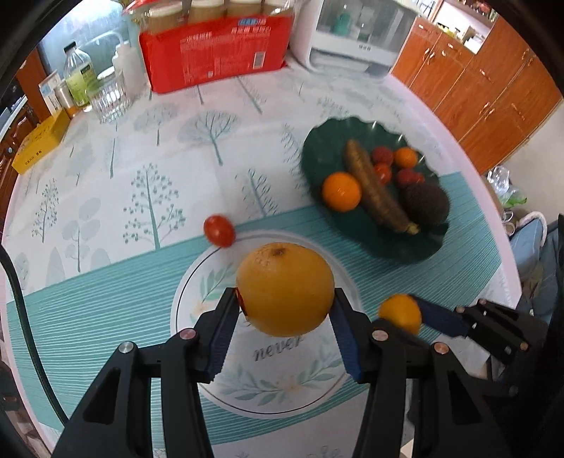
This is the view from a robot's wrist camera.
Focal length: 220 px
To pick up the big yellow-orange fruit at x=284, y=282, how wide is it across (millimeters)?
47 millimeters
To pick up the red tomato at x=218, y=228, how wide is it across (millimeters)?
36 millimeters
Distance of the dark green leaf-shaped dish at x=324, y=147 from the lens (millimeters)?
272 millimeters
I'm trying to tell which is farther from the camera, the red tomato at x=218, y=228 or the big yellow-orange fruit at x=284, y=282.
the red tomato
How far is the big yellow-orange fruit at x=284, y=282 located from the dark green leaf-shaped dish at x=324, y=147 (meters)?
0.235 meters
